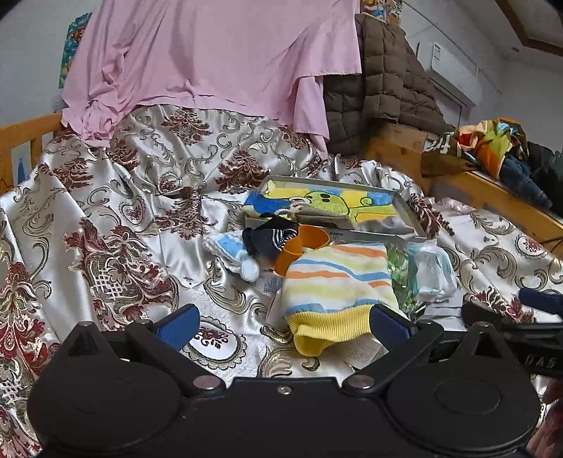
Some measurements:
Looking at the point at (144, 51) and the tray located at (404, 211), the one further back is the point at (144, 51).
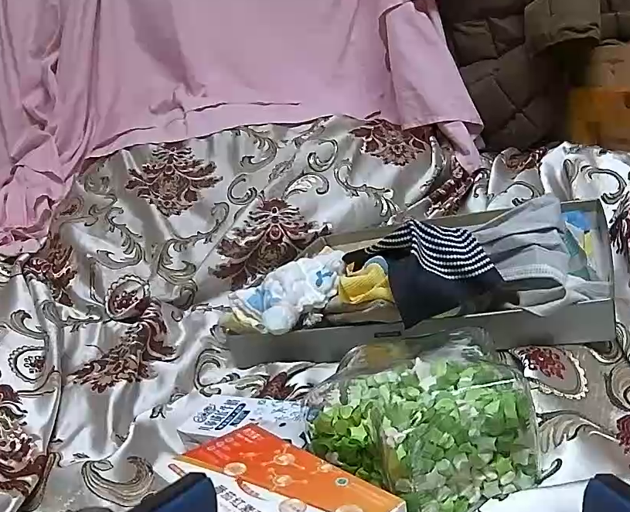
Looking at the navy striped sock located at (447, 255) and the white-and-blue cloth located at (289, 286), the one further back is the white-and-blue cloth.
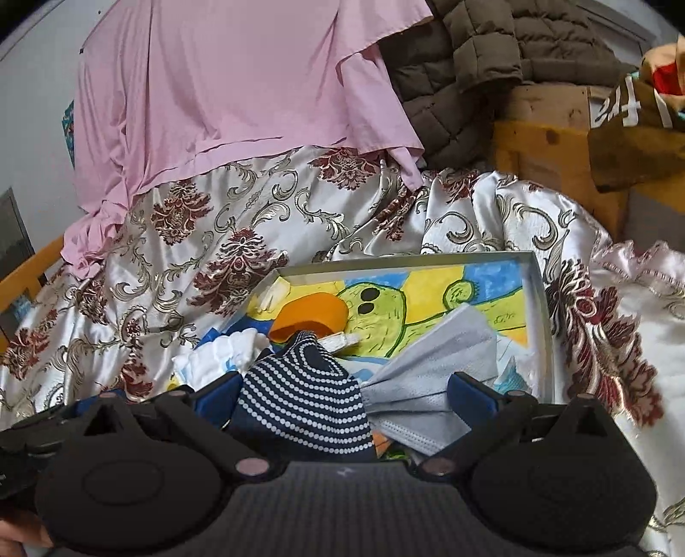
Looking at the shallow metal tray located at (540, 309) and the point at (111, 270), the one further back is the point at (111, 270).
